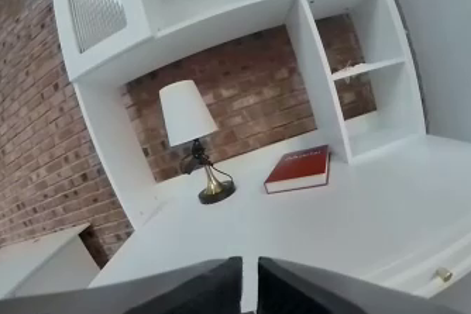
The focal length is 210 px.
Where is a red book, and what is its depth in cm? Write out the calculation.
Position in the image: (298, 169)
Edge pixels: (270, 173), (328, 164)
Apparent span = √((328 − 270)² + (173 − 164)²) = 59 px
Actual span ≈ 17.5 cm
Distance from the camera = focal length × actual span ÷ apparent span = 210 × 17.5 ÷ 59 = 62.3 cm
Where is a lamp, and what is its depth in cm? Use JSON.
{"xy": [189, 134], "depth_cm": 59.2}
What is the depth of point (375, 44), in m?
0.642
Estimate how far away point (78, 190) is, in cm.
92.9
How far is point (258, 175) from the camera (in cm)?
76.9
